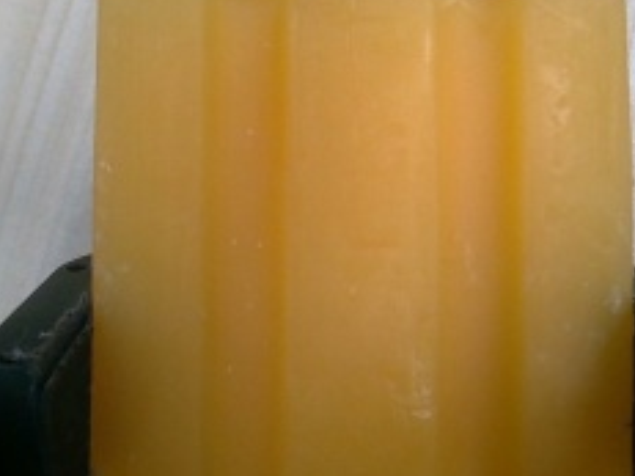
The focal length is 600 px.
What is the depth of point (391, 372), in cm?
7.1
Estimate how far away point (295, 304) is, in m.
0.07
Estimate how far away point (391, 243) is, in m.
0.07
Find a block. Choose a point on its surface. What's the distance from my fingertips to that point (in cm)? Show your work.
Where the fingertips would meet: pixel (342, 287), depth ≈ 11.4 cm
Block: pixel (355, 290), depth ≈ 7.1 cm
Ahead = object depth − fingertip depth = 7.1 − 11.4 = -4.3 cm
Right of the fingertips ≈ -0.2 cm
Down from the fingertips ≈ -0.2 cm
Distance = √(ahead² + right² + down²) = √((-4.3)² + (-0.2)² + (-0.2)²) = 4.3 cm
